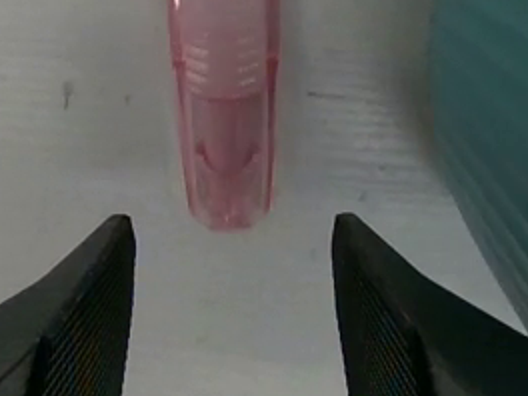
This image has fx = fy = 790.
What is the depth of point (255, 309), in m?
0.214
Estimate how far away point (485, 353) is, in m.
0.085
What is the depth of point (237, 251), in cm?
20.8
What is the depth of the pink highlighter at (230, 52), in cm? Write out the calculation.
Real size ≈ 2.5 cm
Edge pixels: (171, 52), (277, 52)
Apparent size = 277 - 171 = 106 px
Depth = focal length × real size / apparent size = 790 × 2.5 / 106 = 18.6 cm
